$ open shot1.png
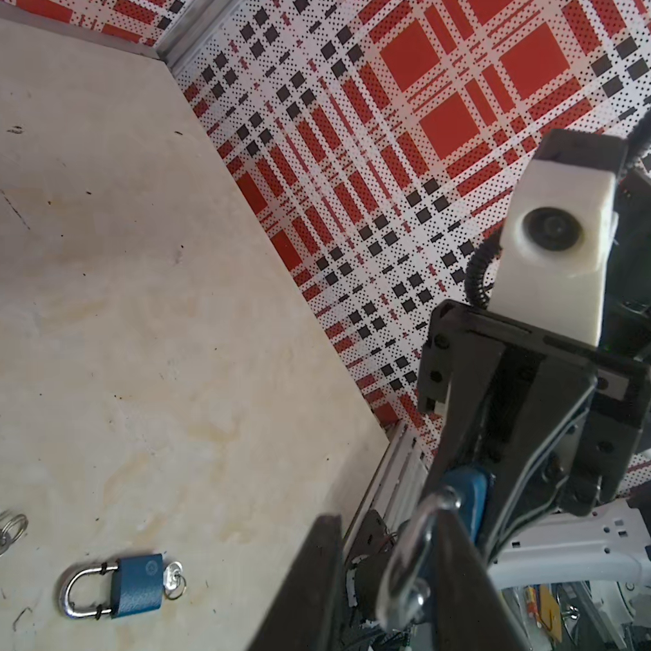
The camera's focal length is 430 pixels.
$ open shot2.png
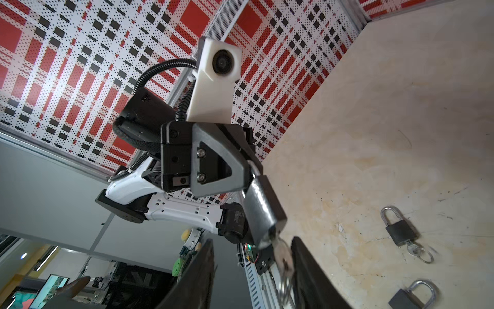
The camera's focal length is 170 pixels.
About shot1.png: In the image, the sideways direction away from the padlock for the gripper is right.
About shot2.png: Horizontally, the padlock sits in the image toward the right.
